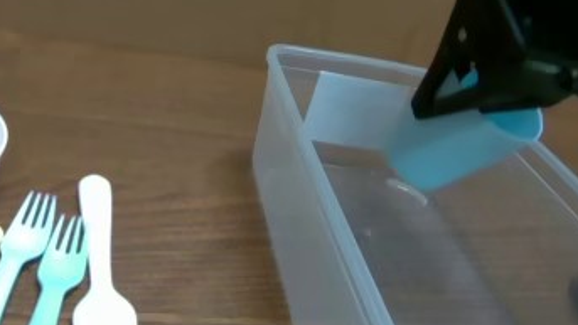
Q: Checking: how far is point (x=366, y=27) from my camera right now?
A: 64.0cm
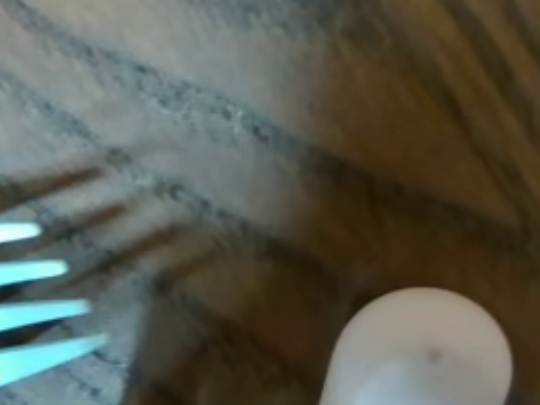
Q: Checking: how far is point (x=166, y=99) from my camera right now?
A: 8.4cm
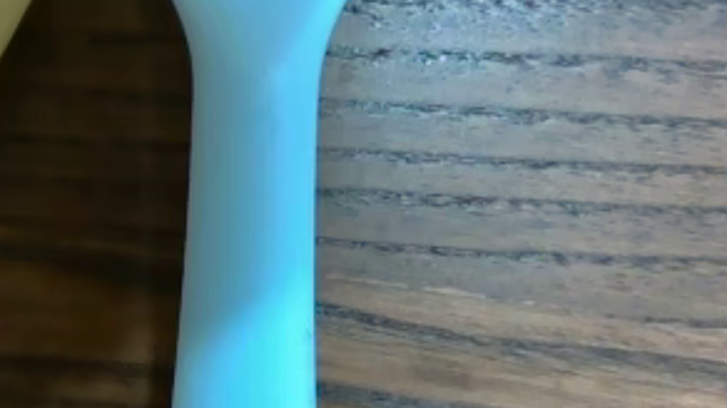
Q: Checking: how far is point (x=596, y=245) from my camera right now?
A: 9.8cm
